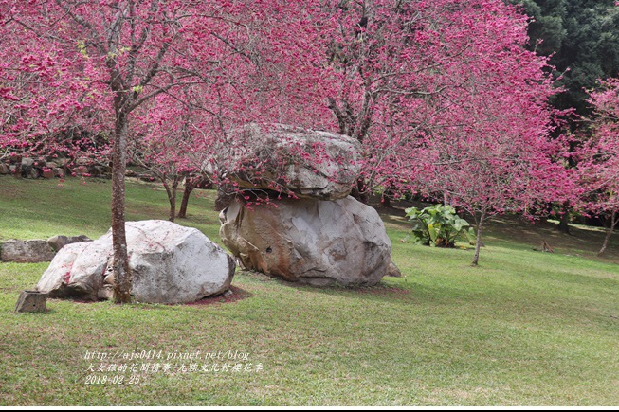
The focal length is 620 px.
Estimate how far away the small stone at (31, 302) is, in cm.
728.5
